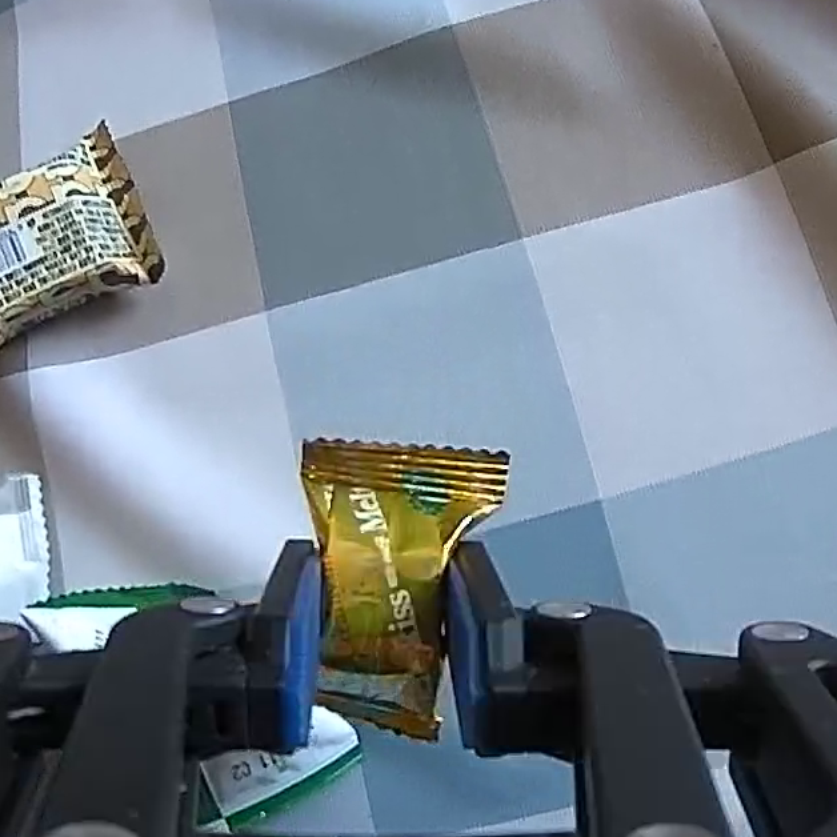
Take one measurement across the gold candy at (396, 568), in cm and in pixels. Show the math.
Real span ≈ 4.3 cm
Edge pixels: (384, 727), (406, 444)
Apparent span = sqrt((406 - 384)^2 + (727 - 444)^2) = 284 px
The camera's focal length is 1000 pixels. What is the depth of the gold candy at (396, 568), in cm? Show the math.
Depth = focal length * real span / apparent span = 1000 * 4.3 / 284 = 15.1 cm
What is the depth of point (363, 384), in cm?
23.1
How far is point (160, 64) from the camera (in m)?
0.274
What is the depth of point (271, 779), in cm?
19.5
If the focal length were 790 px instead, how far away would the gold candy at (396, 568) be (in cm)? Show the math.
Depth = focal length * real span / apparent span = 790 * 4.3 / 284 = 12.0 cm
